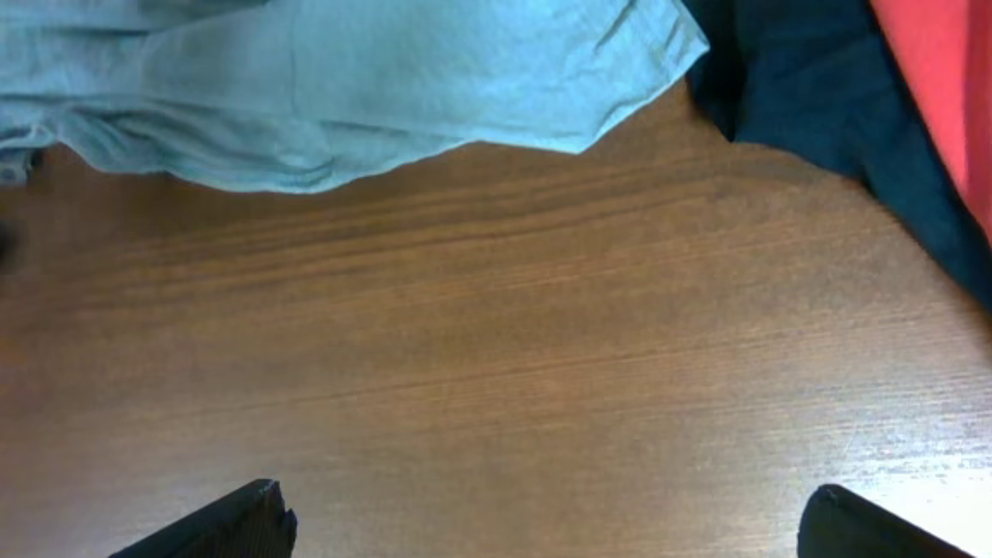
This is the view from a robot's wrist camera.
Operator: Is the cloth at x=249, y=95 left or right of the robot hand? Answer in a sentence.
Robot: For alignment with the cloth at x=249, y=95, the direction of travel is left.
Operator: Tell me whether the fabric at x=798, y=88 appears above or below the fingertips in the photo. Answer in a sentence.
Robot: The fabric at x=798, y=88 appears above the fingertips in the photo.
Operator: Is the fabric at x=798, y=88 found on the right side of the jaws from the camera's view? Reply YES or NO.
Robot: YES.
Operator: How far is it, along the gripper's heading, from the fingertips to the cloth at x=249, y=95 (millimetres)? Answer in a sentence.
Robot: The approach-axis offset between the TCP and the cloth at x=249, y=95 is 233 millimetres.
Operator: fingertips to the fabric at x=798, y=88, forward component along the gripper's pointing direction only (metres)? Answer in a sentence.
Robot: Depth-wise, along the approach, the fabric at x=798, y=88 lies in front of the fingers by 0.187 metres.
